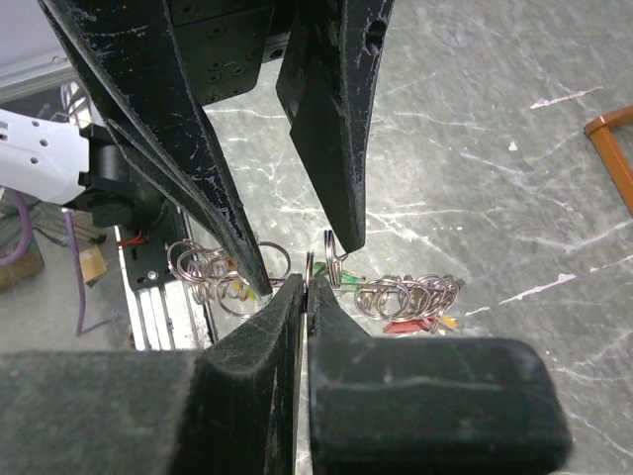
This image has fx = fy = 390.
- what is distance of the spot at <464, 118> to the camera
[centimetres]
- 52.3 centimetres
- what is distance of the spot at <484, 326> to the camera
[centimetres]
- 45.6 centimetres
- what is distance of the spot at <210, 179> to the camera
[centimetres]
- 11.1 centimetres
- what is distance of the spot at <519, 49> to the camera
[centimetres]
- 54.6 centimetres
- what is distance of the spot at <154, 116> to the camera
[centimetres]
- 9.4 centimetres
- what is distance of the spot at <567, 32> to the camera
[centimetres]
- 55.0 centimetres
